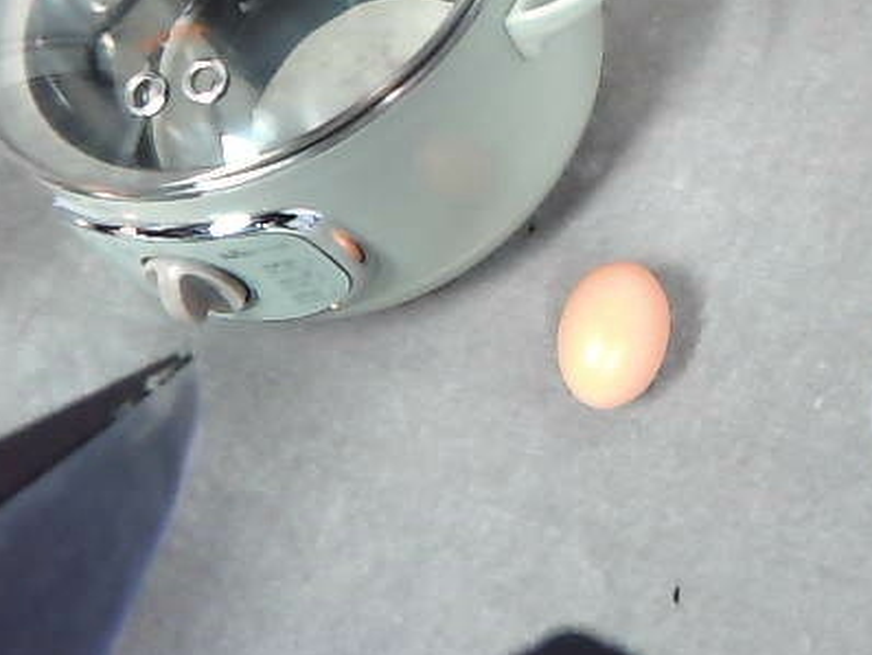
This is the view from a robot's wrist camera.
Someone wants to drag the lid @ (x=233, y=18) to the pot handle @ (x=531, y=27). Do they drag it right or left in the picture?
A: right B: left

A: right

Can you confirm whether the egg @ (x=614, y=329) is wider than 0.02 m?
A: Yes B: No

A: Yes

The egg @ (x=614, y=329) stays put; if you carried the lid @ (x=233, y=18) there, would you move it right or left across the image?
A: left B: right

B: right

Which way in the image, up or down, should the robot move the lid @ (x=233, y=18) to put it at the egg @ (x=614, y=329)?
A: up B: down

B: down

